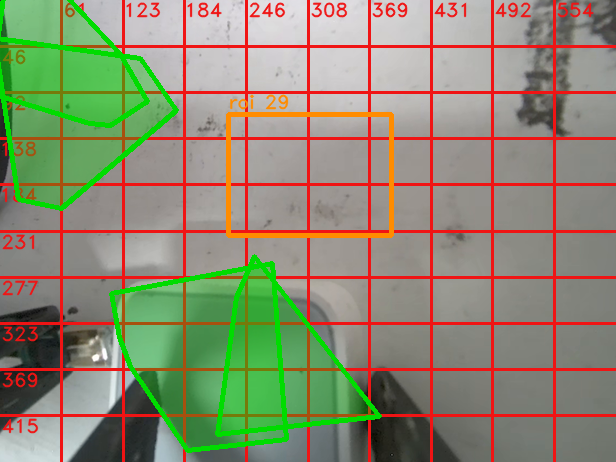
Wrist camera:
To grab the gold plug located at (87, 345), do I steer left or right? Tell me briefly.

Left, that's it.

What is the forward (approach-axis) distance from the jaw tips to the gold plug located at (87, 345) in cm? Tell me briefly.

Close to 2.2 centimetres.

